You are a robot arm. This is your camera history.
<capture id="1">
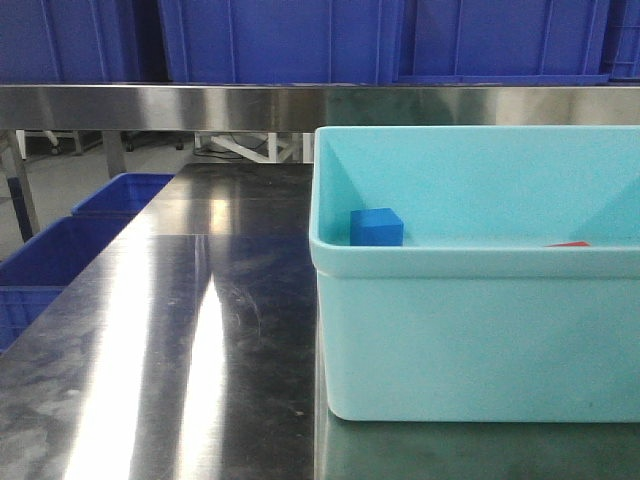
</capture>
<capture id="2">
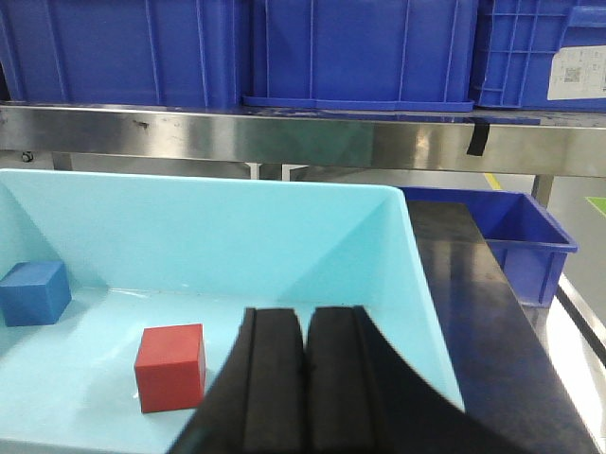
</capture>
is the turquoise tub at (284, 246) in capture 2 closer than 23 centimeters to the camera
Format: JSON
{"value": false}
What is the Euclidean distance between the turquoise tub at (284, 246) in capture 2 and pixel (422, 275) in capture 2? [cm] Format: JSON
{"value_cm": 14.9}
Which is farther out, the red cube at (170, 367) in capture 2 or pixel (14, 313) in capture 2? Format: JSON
{"value": "pixel (14, 313) in capture 2"}
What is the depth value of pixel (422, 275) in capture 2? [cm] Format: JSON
{"value_cm": 23.0}
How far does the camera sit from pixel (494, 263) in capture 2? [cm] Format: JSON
{"value_cm": 44.4}
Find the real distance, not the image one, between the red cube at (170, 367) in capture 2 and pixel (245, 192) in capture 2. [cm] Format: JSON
{"value_cm": 13.9}
